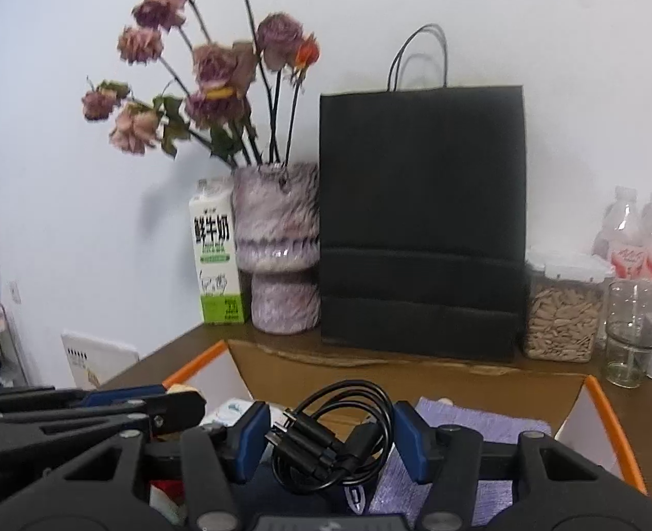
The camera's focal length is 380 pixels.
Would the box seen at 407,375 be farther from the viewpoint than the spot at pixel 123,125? No
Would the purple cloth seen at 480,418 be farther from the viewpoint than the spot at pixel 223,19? No
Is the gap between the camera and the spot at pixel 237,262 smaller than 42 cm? No
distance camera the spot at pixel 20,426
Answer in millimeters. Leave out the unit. 82
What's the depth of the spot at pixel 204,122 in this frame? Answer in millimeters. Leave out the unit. 516
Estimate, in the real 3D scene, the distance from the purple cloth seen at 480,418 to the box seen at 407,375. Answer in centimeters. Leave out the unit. 8.0
